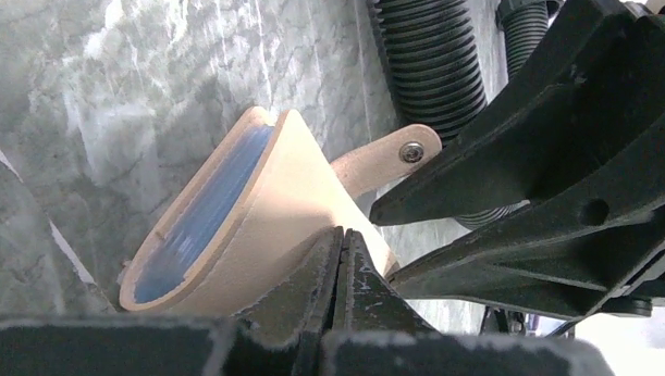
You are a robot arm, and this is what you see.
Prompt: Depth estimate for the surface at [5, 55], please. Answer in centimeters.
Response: About 10.0 cm.

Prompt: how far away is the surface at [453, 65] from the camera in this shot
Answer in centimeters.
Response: 23.9 cm or so.

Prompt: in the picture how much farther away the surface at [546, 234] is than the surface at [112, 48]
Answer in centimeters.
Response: Roughly 2.8 cm.

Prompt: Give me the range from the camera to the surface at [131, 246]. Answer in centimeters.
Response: That's 12.2 cm.

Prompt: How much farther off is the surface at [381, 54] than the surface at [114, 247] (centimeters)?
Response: Estimated 13.0 cm.

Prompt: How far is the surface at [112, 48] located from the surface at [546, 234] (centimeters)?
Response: The distance is about 13.7 cm.

